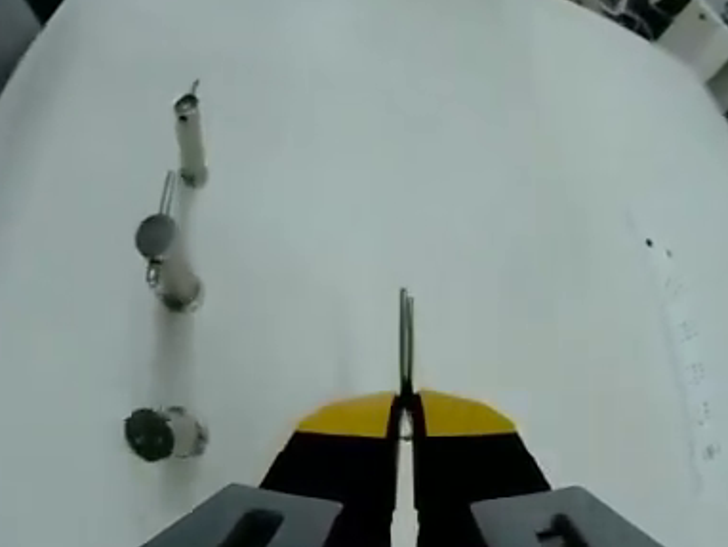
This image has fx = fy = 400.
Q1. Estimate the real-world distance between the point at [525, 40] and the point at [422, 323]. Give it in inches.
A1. That's roughly 15.1 inches.

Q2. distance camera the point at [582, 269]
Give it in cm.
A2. Its depth is about 28.0 centimeters.

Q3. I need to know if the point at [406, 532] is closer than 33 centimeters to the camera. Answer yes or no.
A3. yes

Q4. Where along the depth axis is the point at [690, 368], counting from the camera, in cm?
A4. The depth is 27.5 centimeters.

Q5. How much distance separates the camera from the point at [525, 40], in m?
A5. Roughly 0.400 meters from the viewpoint.

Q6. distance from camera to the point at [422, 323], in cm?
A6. It's 23.2 centimeters away.

